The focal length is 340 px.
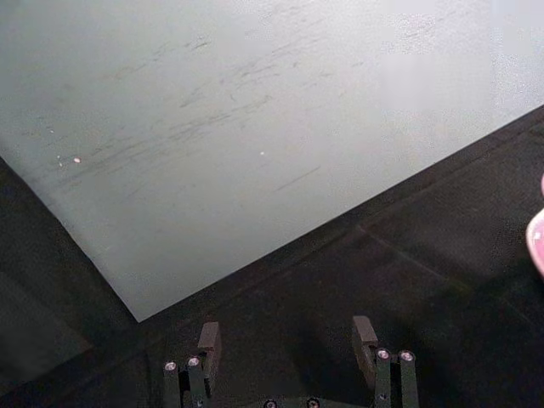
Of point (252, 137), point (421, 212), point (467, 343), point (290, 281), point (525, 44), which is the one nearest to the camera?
point (467, 343)

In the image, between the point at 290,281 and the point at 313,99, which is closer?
the point at 290,281

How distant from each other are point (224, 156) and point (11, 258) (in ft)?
1.28

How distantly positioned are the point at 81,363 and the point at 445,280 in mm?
388

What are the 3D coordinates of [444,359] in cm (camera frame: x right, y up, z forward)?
(13.6, -12.8, 26.5)

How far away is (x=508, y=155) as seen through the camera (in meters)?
0.46

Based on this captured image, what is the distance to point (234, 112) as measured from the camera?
660mm

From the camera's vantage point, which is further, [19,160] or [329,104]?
[329,104]

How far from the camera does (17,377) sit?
0.47 m

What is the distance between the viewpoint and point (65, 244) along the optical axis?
1.901 feet

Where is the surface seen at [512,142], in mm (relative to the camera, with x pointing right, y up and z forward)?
(346, 82, 480)

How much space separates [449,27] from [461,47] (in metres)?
0.07

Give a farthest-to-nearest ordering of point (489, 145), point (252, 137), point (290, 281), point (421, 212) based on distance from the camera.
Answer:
point (252, 137), point (489, 145), point (421, 212), point (290, 281)

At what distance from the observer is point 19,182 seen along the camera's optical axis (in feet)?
1.77

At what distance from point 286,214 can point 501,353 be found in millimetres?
538

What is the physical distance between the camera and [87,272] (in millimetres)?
608

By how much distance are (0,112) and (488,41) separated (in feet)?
3.47

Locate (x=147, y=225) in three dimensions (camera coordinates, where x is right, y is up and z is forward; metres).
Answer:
(-0.248, -0.053, 0.659)

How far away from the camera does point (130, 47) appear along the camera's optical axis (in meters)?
0.56

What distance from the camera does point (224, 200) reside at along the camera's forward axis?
70.4 centimetres

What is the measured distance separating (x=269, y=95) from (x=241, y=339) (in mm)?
493

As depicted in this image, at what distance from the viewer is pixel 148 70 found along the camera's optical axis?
0.58 metres

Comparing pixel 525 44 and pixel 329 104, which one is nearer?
pixel 329 104
